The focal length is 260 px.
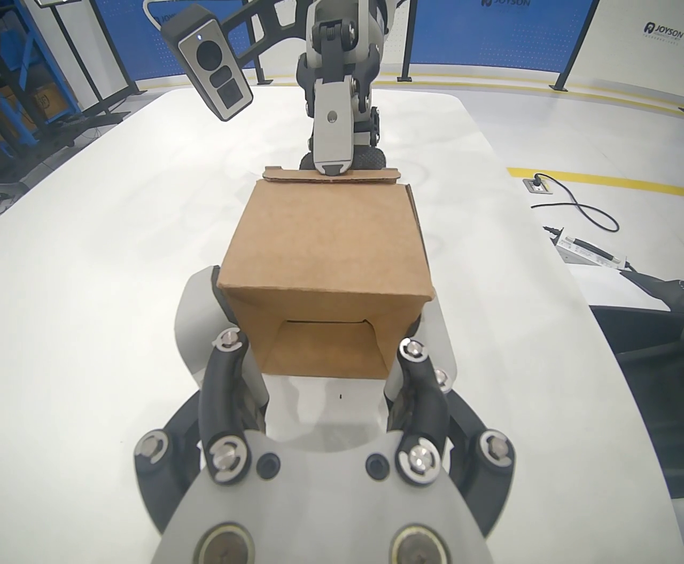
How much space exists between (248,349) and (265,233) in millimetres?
50

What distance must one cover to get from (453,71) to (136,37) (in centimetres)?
314.3

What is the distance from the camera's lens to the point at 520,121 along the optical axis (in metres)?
1.777

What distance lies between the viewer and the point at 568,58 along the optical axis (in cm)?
202.7

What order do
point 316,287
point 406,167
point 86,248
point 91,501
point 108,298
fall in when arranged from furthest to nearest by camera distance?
point 406,167 > point 86,248 > point 108,298 > point 91,501 > point 316,287

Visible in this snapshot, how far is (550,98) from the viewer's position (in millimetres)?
2073

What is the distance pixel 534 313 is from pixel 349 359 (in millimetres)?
144

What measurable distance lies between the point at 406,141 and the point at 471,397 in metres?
0.335

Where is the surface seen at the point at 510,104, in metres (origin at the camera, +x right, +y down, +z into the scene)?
(1.508, -1.493, 1.975)

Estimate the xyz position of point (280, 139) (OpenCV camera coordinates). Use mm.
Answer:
(-65, -207, 354)

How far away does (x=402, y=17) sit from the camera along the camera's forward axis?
204.0 cm

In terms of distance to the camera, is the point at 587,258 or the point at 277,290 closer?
the point at 277,290

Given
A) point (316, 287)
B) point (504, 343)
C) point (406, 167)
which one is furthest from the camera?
point (406, 167)

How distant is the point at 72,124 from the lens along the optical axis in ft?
5.774

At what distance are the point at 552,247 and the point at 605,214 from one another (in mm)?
1468

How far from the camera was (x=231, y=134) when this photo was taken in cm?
36.9

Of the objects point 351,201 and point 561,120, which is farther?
point 561,120

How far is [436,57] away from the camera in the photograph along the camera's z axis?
2.238 meters

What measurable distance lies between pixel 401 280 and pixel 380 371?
72 mm

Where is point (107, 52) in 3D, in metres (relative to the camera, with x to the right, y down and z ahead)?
(-2.261, -2.417, 2.329)

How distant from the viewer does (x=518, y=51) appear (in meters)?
2.076

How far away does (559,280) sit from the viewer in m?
0.196

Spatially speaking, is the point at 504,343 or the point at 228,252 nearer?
the point at 228,252
